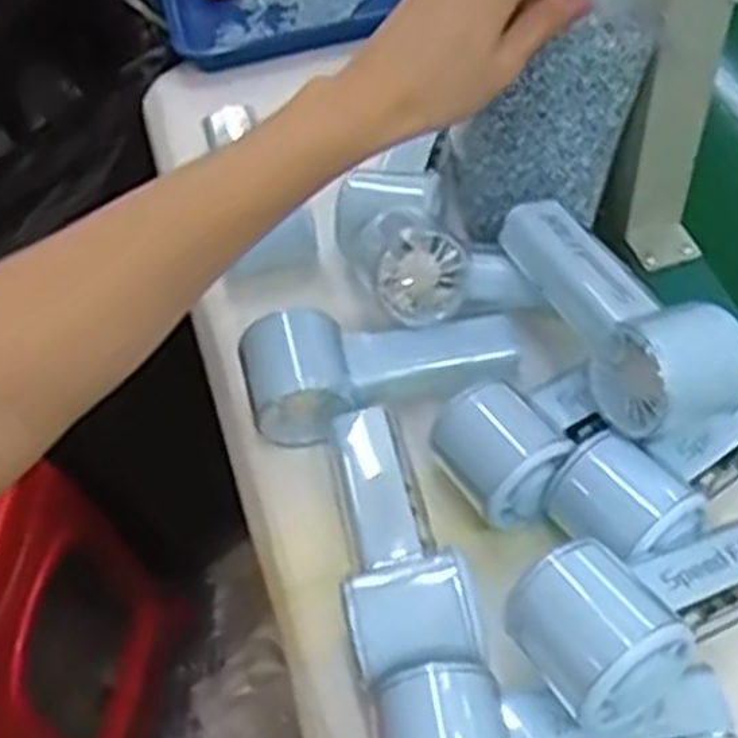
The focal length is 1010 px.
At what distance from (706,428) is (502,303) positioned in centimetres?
13.3

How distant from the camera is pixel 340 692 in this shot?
47.8 centimetres

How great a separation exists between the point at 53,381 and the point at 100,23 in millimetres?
739

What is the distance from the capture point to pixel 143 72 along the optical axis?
0.76 meters

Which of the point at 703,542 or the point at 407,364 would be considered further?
the point at 407,364

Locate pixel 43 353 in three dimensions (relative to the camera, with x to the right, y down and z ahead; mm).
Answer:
(-124, -6, 387)

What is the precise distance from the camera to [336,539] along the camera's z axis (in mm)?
540

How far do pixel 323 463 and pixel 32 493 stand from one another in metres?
0.47

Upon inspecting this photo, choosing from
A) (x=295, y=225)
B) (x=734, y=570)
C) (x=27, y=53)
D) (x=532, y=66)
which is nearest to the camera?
(x=734, y=570)

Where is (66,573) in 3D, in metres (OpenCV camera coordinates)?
(-0.318, 0.214, 1.067)

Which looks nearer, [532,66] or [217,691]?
[532,66]

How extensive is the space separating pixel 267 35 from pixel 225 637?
2.529ft

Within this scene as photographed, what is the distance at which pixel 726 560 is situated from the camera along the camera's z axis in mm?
456

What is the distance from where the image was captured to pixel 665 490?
1.616ft

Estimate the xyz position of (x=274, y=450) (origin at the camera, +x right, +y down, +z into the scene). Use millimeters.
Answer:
(-53, 45, 564)

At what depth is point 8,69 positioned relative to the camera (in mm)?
1015

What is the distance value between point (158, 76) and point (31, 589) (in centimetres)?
47.3

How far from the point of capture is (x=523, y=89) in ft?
1.72

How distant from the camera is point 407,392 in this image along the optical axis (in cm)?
55.9

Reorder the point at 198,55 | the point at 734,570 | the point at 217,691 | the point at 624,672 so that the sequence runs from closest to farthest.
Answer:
the point at 624,672 → the point at 734,570 → the point at 198,55 → the point at 217,691

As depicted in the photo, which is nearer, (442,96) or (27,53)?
(442,96)

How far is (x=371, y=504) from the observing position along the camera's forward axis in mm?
553

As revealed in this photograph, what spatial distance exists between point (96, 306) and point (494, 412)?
0.688ft
